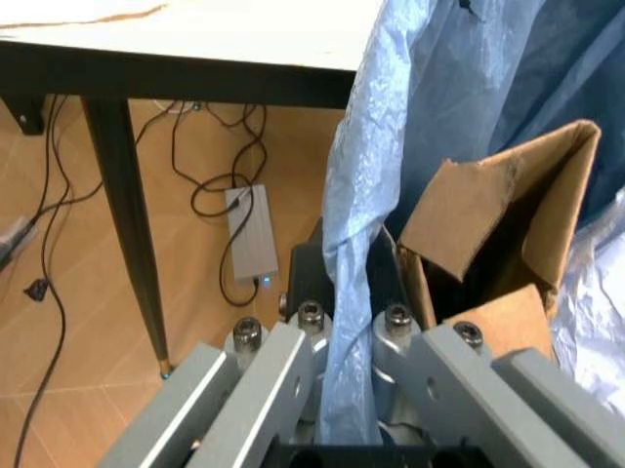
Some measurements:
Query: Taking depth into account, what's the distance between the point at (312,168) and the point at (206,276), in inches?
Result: 20.0
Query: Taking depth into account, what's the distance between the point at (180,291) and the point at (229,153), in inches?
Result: 17.3
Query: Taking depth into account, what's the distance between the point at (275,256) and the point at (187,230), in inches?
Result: 11.9
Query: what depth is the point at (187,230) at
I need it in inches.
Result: 40.8
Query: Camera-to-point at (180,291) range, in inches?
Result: 37.7
